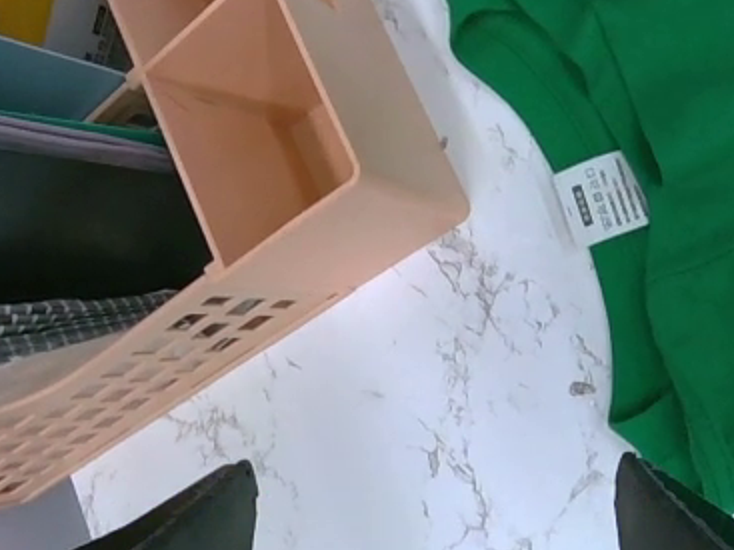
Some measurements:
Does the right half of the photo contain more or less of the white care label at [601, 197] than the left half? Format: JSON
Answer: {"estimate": "more"}
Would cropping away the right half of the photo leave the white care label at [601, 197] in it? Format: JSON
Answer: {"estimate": "no"}
